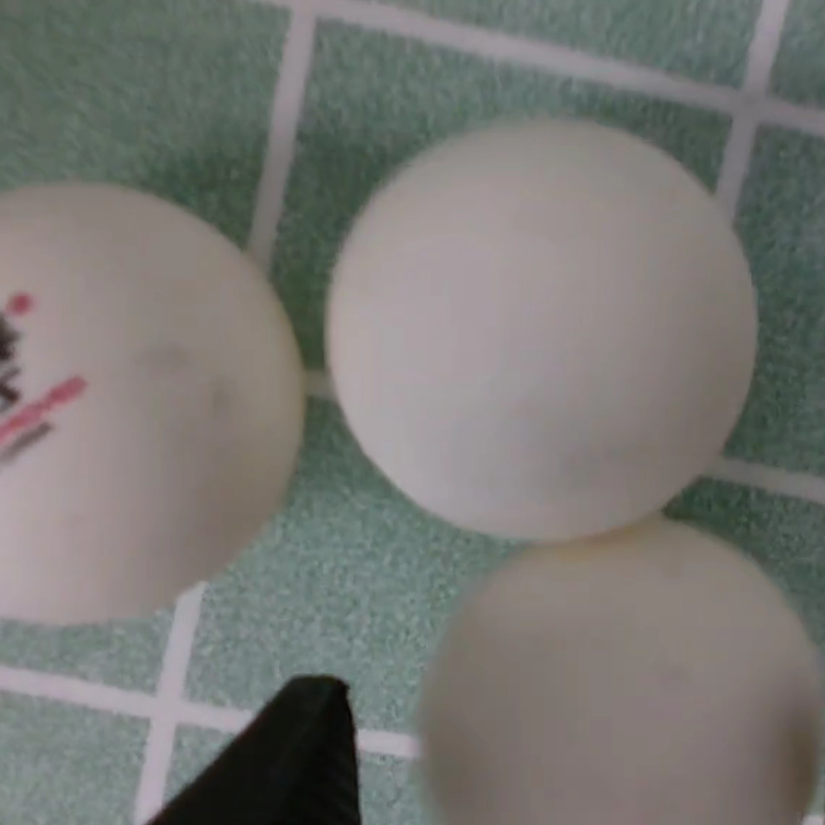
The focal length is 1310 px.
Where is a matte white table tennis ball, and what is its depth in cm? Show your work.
Position in the image: (67, 366)
Edges: (67, 185), (67, 623)
Apparent size = 623 - 185 = 438 px
True size ≈ 3.8 cm
Distance from the camera = focal length · true size / apparent size = 1310 · 3.8 / 438 = 11.4 cm
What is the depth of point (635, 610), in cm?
11.6
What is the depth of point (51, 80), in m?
0.14
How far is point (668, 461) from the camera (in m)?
0.12
